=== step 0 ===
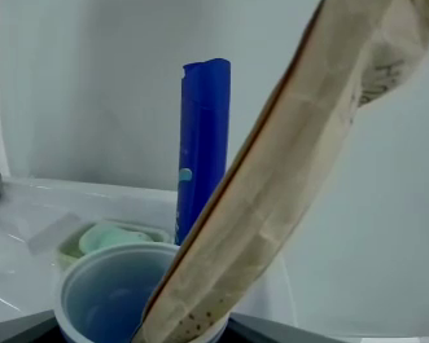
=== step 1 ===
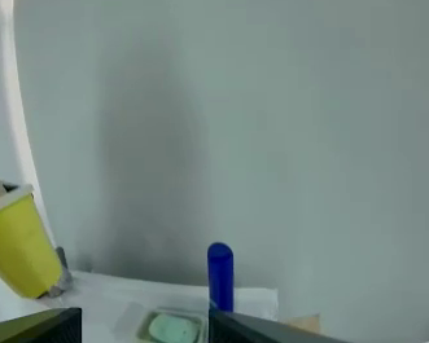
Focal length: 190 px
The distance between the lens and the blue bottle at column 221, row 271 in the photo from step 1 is 22.1 centimetres.
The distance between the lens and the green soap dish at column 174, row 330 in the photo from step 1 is 26.4 centimetres.
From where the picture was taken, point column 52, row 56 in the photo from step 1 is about 44.2 centimetres away.
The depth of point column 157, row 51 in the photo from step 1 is 41.8 centimetres.
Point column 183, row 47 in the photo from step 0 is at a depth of 32.1 centimetres.
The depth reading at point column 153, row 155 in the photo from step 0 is 37.0 centimetres.
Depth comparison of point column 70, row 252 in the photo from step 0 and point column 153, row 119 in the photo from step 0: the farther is point column 153, row 119 in the photo from step 0.
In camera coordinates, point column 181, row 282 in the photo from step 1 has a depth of 48.8 centimetres.
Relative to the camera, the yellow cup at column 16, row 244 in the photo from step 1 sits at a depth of 7.8 centimetres.
